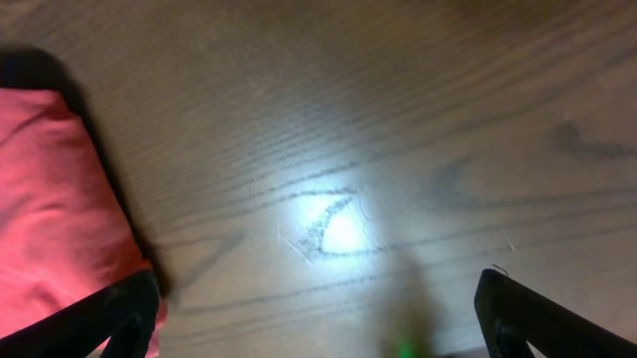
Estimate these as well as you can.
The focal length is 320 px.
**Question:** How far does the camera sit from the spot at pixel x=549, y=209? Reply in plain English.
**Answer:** The distance between the camera and the spot at pixel x=549, y=209 comes out to 205mm.

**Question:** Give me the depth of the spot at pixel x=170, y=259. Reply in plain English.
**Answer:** The image puts the spot at pixel x=170, y=259 at a depth of 251mm.

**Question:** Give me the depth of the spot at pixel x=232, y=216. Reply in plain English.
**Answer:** From where the picture was taken, the spot at pixel x=232, y=216 is about 230mm away.

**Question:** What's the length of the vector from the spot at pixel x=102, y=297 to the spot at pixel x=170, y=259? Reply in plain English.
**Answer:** The Euclidean distance from the spot at pixel x=102, y=297 to the spot at pixel x=170, y=259 measures 193mm.

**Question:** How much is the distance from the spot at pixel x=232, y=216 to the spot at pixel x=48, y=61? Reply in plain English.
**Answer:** The spot at pixel x=48, y=61 lies at a distance from the spot at pixel x=232, y=216 of about 149mm.

